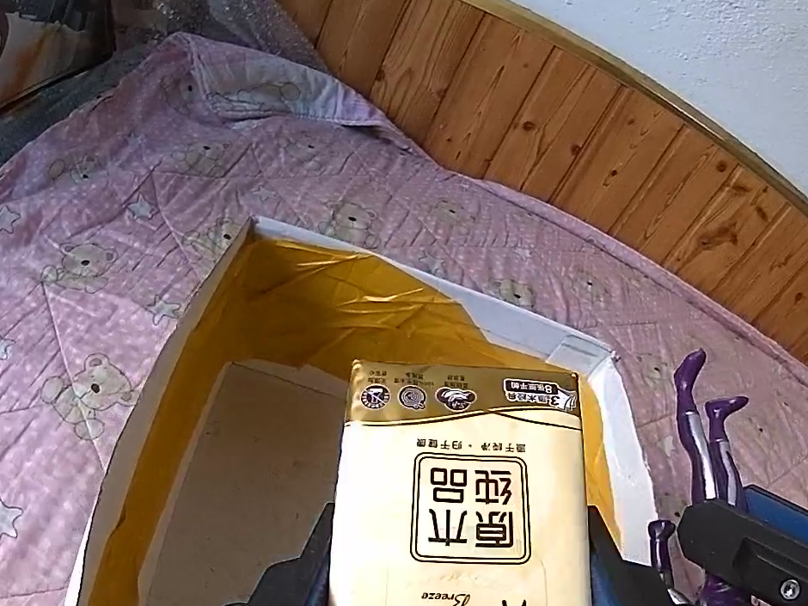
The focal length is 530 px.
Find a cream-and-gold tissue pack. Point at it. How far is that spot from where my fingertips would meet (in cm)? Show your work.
Where the fingertips would meet: at (459, 518), depth ~ 13.1 cm
Cream-and-gold tissue pack: at (458, 583), depth ~ 9.1 cm
Forward = object depth - fingertip depth = 9.1 - 13.1 = -4.0 cm
Right of the fingertips ~ 0.0 cm
Down from the fingertips ~ 0.2 cm
Total distance = sqrt(forward**2 + right**2 + down**2) = sqrt((-4.0)**2 + 0.0**2 + 0.2**2) = 4.0 cm
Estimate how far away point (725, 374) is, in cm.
62.0
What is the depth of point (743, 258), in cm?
65.3
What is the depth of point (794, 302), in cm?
67.8
